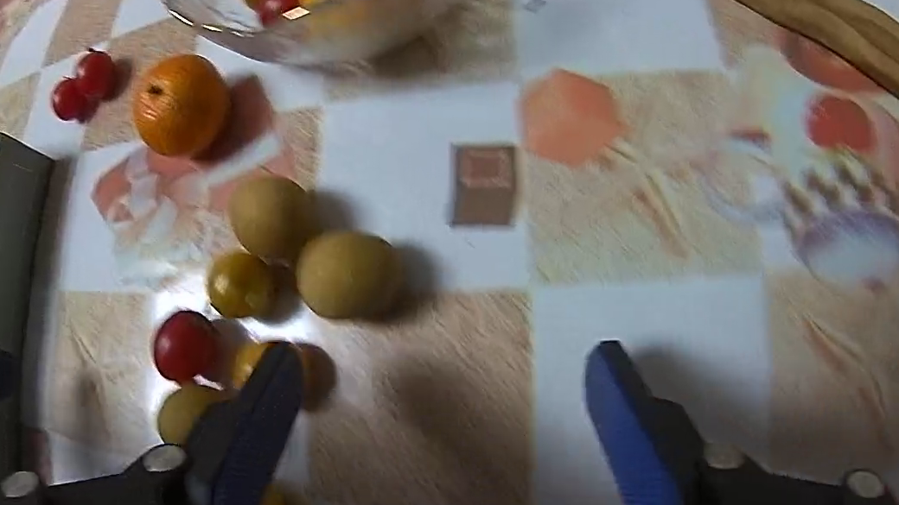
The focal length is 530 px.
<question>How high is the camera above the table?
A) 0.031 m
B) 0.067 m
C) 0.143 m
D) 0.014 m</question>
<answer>C)</answer>
